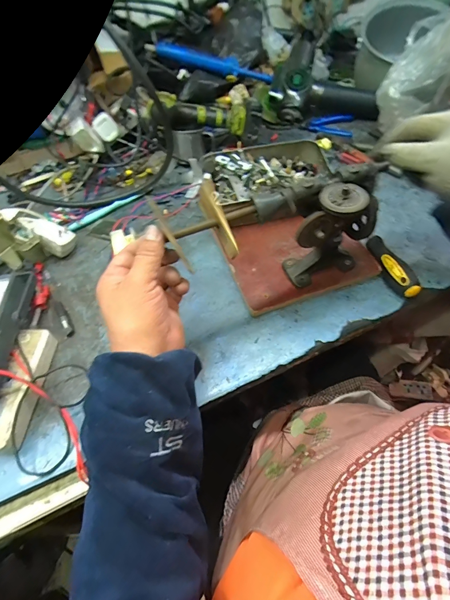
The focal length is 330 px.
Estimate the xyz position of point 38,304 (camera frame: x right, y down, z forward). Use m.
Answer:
(-0.268, 0.006, 0.471)

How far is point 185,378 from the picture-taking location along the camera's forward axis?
0.917 ft

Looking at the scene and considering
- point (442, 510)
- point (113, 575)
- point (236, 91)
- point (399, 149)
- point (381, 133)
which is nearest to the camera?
point (442, 510)

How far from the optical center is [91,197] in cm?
62.8

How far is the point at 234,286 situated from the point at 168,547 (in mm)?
320

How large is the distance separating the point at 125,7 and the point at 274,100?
39.6 cm

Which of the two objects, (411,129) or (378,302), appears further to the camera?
(378,302)

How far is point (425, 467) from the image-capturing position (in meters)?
0.198

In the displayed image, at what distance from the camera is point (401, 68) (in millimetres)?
544

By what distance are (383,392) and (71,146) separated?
0.778m

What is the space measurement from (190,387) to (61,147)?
0.585 meters

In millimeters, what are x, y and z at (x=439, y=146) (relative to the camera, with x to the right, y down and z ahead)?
(232, -166, 354)

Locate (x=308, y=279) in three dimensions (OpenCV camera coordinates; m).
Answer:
(0.117, -0.029, 0.461)

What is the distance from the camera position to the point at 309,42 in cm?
72.1

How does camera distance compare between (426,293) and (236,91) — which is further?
(236,91)

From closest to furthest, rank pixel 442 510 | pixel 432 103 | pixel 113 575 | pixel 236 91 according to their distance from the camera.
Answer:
pixel 442 510, pixel 113 575, pixel 432 103, pixel 236 91

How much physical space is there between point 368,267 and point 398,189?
0.200 meters

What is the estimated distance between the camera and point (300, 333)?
0.436 metres

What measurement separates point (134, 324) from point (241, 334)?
0.619 ft

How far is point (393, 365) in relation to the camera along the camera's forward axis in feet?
3.284

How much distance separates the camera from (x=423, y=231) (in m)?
0.521

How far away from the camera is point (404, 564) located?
157mm

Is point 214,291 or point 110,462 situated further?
point 214,291
